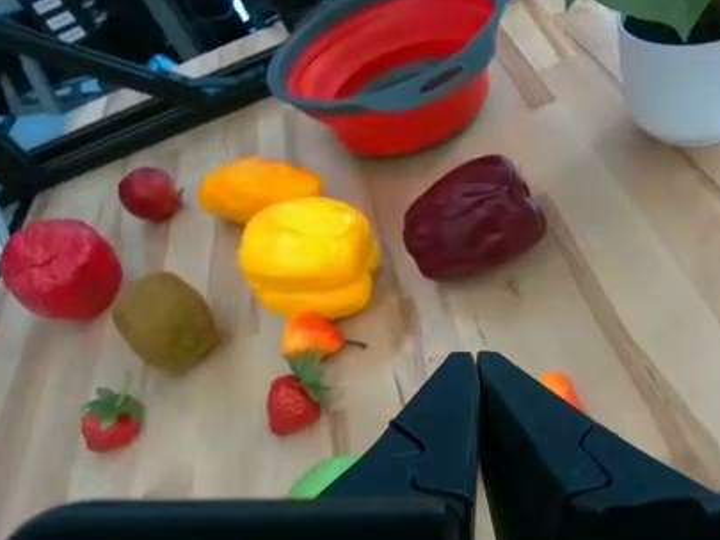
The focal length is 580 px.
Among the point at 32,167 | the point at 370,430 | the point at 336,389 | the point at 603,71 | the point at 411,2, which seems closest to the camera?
the point at 370,430

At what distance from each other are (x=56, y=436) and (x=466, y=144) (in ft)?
1.189

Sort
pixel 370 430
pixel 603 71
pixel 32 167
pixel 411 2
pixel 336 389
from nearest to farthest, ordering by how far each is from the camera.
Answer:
pixel 370 430 < pixel 336 389 < pixel 603 71 < pixel 411 2 < pixel 32 167

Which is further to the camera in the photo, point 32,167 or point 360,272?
point 32,167

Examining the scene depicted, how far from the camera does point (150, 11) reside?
1.600 m

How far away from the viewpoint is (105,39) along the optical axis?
5.434ft

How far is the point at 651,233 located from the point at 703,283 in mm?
47

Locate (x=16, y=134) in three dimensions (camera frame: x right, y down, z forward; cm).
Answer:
(-36.7, -14.6, 67.5)

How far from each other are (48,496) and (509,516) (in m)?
0.389

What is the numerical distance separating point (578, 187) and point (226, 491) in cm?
29.1

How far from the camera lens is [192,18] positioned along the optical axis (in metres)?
1.599

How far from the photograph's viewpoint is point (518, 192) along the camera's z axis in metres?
0.324

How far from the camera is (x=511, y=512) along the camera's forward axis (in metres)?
0.077

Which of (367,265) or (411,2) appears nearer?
(367,265)

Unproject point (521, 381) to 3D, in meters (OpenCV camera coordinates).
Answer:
(0.025, 0.017, 0.088)

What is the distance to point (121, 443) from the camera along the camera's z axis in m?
0.384

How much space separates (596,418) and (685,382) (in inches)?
1.86

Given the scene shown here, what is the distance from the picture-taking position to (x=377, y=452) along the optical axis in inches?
2.68

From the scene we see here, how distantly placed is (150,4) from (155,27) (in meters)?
0.103

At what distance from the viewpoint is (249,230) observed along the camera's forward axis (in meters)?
0.372

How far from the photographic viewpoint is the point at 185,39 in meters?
1.603

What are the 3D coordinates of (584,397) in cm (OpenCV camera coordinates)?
(11.5, 6.5, 28.4)

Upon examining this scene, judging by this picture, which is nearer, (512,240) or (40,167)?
(512,240)
